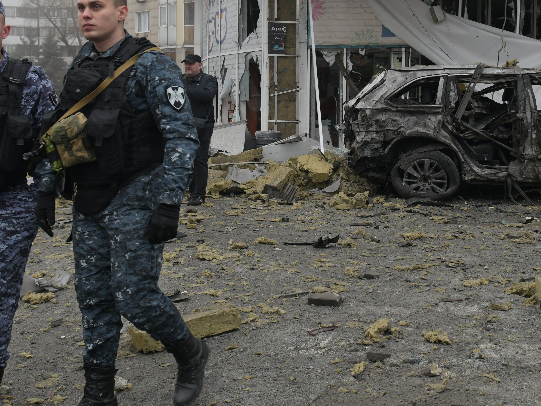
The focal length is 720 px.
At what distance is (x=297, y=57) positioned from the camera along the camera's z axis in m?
14.1

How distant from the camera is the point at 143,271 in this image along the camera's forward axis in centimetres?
320

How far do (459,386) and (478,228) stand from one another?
4361 mm

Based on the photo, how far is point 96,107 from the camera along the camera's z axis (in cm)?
323

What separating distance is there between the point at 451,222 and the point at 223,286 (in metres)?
3.44

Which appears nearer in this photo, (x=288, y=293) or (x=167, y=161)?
(x=167, y=161)

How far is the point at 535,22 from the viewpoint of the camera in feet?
47.1

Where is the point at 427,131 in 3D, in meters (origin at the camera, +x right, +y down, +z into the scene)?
(1.94, -0.88, 8.70)

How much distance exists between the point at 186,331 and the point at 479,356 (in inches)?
62.8

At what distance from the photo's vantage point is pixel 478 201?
9.10m

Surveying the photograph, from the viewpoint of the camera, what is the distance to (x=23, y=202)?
11.4 ft

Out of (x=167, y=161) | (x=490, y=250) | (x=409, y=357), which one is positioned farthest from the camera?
(x=490, y=250)

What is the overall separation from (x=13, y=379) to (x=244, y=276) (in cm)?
220

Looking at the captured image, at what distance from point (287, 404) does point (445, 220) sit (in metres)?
5.06

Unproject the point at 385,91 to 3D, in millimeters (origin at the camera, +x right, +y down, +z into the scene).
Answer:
(1440, -1390, 8849)

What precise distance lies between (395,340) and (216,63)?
45.6 ft

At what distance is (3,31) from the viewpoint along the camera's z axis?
3534 millimetres

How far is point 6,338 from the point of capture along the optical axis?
3.42 m

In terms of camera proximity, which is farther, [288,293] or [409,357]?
[288,293]

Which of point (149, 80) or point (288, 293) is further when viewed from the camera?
point (288, 293)

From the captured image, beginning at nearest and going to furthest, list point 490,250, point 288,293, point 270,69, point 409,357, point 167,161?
point 167,161 < point 409,357 < point 288,293 < point 490,250 < point 270,69

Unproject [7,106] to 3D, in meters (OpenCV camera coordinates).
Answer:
(-1.18, -0.45, 3.45)

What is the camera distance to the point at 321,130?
1261 cm
